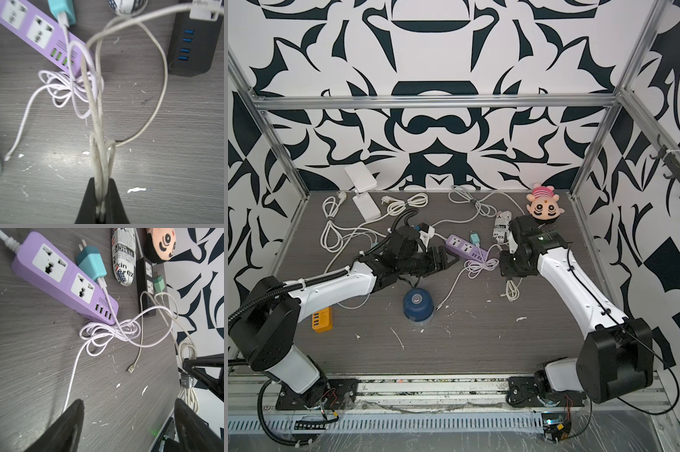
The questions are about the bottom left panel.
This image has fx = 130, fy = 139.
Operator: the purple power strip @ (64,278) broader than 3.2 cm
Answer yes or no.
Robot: yes
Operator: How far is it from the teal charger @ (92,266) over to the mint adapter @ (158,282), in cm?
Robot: 28.4
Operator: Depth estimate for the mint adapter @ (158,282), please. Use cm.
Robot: 42.3
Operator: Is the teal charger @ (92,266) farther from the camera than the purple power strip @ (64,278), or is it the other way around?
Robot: teal charger
